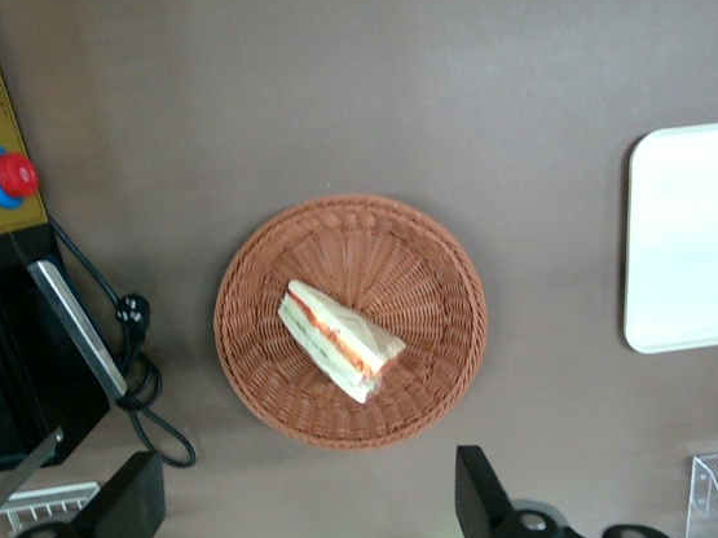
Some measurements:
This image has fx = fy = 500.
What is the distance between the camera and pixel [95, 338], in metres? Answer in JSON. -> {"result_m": 0.498}
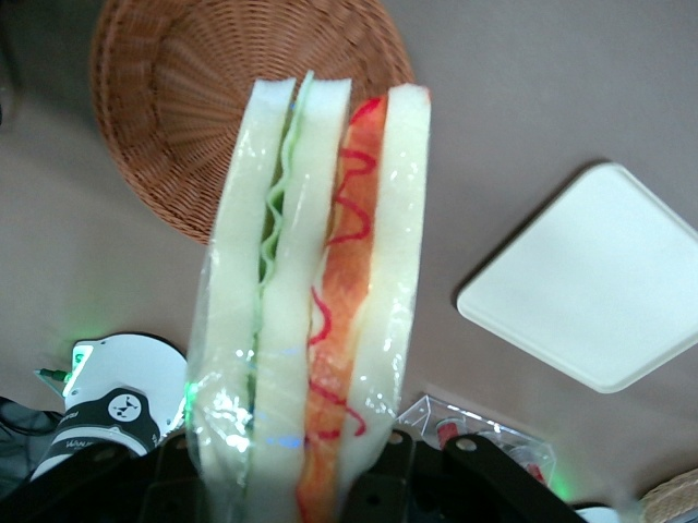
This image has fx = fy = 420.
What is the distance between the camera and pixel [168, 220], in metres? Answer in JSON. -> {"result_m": 0.443}
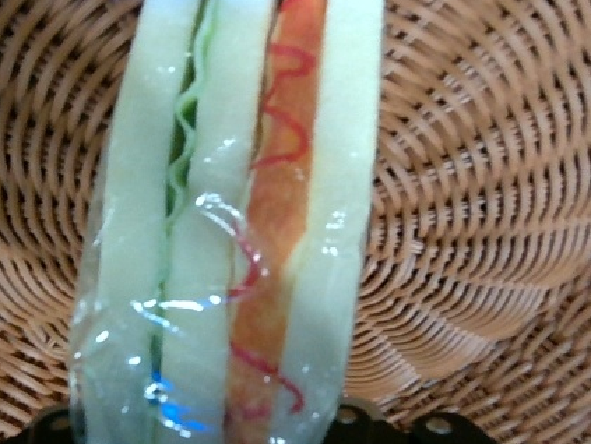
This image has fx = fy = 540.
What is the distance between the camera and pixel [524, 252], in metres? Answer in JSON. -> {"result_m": 0.181}
